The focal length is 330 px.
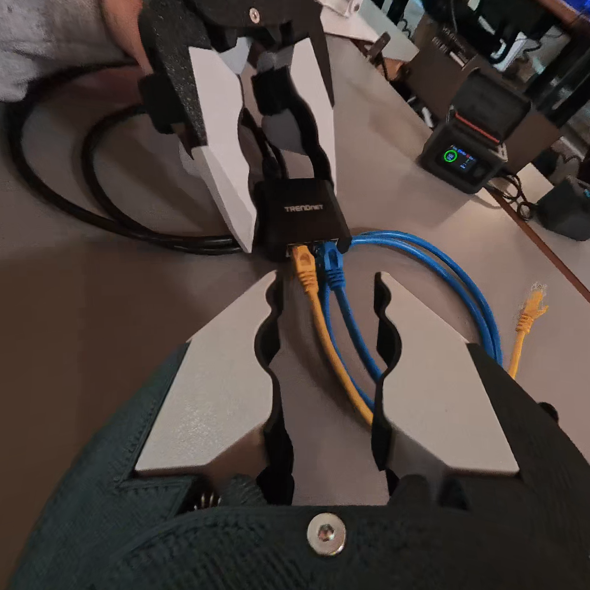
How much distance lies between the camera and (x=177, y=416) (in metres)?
0.076

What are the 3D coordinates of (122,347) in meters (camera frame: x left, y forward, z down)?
(0.081, 0.168, 0.025)

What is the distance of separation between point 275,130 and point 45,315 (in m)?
0.178

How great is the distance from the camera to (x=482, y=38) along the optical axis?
188.1cm

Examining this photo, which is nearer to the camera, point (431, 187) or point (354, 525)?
point (354, 525)

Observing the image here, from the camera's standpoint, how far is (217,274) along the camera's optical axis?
20.5 centimetres

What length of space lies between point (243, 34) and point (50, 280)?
0.522 ft

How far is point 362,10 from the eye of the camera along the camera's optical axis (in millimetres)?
578

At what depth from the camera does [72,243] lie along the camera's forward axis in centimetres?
19.0

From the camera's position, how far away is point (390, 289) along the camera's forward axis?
0.376 feet

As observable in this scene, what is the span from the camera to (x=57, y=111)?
237 millimetres

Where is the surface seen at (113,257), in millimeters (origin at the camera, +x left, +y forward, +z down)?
(96, 192, -20)

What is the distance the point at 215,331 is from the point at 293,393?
9.1 centimetres

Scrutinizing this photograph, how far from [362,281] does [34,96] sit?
0.796 ft

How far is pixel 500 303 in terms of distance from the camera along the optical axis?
275 millimetres

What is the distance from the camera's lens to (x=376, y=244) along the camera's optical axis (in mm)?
265

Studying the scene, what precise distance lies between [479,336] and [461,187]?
0.193 m

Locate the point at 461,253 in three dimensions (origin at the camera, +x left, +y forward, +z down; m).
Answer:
(-0.158, 0.297, -0.039)

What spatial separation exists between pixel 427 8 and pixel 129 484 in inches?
105.57
